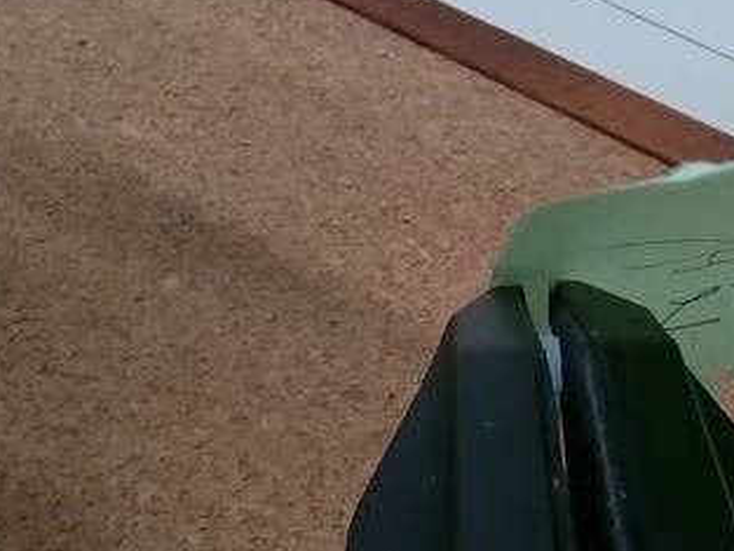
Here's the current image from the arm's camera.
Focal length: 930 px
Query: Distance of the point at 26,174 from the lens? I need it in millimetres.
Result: Roughly 200 millimetres from the viewpoint.
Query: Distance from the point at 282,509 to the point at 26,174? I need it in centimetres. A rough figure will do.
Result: My estimate is 9 centimetres.
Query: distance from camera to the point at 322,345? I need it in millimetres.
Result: The depth is 176 millimetres.
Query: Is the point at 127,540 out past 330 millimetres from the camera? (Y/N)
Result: N
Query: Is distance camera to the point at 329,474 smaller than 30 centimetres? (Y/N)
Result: Y
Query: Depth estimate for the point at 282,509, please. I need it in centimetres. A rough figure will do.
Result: Roughly 15 centimetres from the viewpoint.
